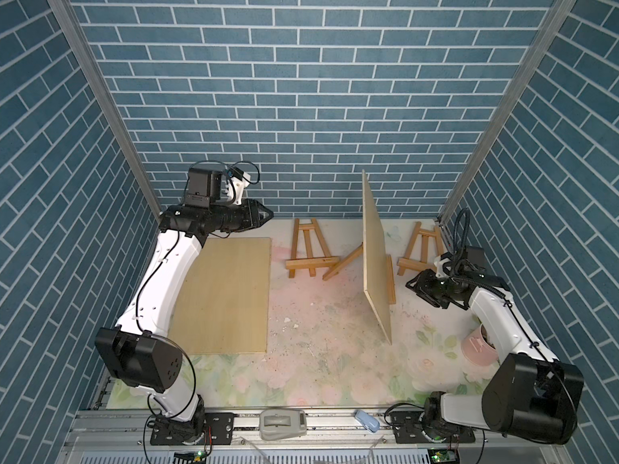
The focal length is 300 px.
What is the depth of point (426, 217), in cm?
127.0
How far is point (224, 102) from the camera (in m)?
0.893
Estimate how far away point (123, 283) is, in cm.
98.7
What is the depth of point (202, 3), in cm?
71.4
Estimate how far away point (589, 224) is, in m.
0.660
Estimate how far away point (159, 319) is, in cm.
45.0
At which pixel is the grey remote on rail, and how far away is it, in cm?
(275, 425), 71.9 cm
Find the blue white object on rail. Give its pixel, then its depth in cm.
(371, 423), 74.4 cm
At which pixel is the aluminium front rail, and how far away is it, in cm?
(117, 445), 73.1 cm
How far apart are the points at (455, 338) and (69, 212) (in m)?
1.140
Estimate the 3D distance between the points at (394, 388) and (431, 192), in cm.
75.4
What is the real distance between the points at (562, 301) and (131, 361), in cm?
95.3
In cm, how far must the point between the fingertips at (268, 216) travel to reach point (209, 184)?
20.5
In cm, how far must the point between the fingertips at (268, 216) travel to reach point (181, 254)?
30.0
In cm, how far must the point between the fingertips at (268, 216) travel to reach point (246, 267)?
35.7
